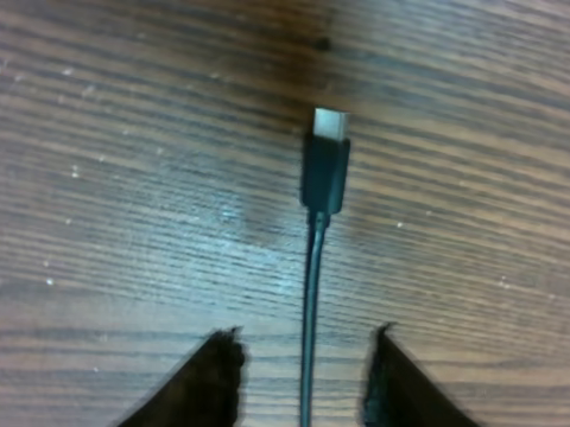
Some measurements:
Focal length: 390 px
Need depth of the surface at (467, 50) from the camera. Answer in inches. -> 3.5 inches
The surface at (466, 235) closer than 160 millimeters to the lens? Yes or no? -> yes
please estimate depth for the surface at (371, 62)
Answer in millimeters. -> 93 millimeters
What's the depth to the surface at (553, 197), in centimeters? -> 10.8 centimeters
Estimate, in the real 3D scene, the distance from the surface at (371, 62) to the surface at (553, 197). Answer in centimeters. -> 6.8 centimeters
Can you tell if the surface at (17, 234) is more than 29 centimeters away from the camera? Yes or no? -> no
